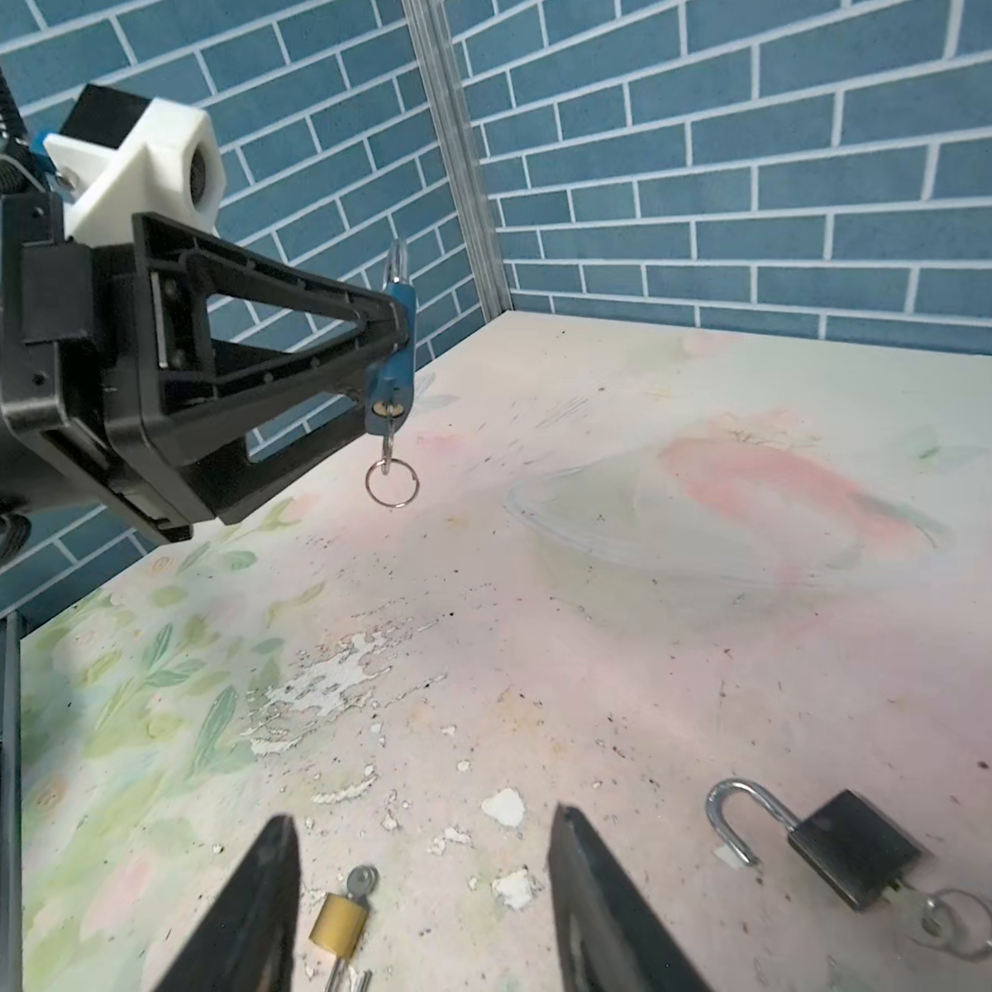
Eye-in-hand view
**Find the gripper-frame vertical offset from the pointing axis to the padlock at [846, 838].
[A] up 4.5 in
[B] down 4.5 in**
B

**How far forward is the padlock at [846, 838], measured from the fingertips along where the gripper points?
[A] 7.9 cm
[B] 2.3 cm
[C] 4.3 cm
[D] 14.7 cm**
A

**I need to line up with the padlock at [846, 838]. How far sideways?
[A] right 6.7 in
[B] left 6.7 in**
A

